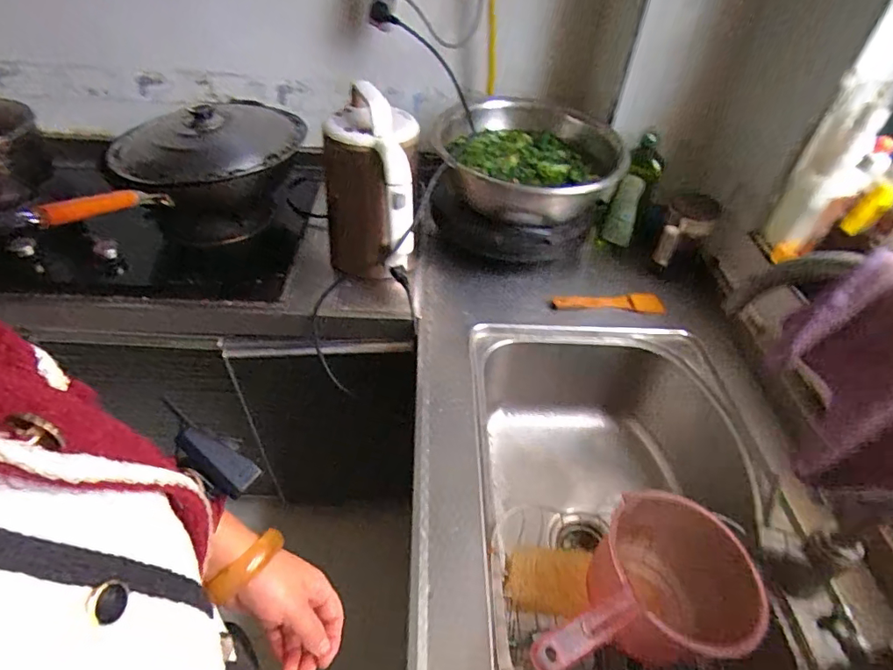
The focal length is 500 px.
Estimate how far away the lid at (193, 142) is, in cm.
90.0
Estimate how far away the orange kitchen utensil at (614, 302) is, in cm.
89.8
